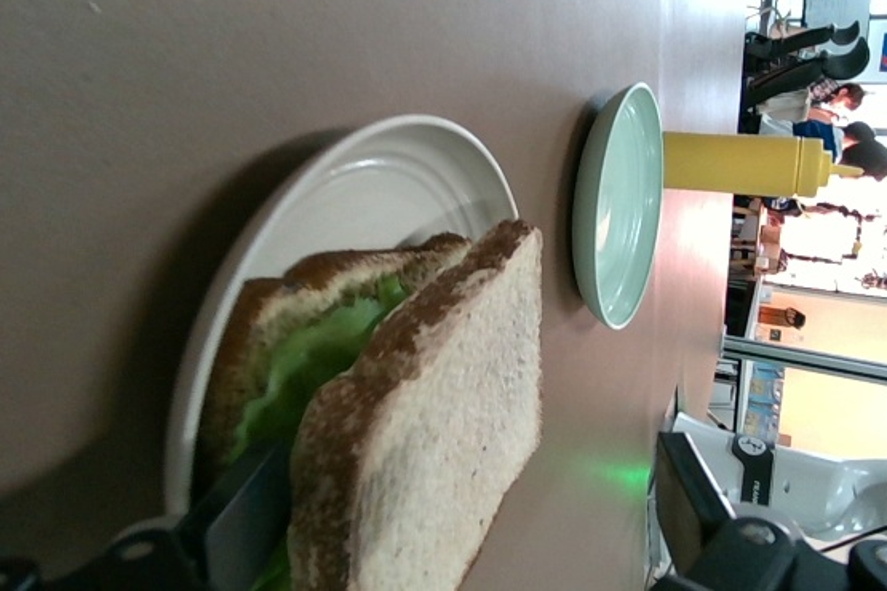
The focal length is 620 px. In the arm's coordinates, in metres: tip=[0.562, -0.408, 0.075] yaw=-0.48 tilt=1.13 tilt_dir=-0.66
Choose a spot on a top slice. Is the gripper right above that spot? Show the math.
Top slice: at (432, 417)
Spot straight below the gripper: (428, 434)
Error right in the picture ≈ 0.002 m
Error up in the picture ≈ 0.005 m
Picture right, in the arm's axes = (cos(yaw), sin(yaw)) = (cos(-0.48), sin(-0.48)) = (0.887, -0.462)
Picture up, in the arm's axes = (-sin(yaw), cos(yaw)) = (0.462, 0.887)
Move = error right · picture right + error up · picture up = 0.002 · (0.887, -0.462) + 0.005 · (0.462, 0.887) = (0.004, 0.004) m
Target = tip + move = (0.562, -0.408) + (0.004, 0.004) = (0.566, -0.404) m
Distance to move = √(0.004² + 0.004²) = 0.006 m
Lined up (within 0.02 m)? 0.006 < 0.02, so yes
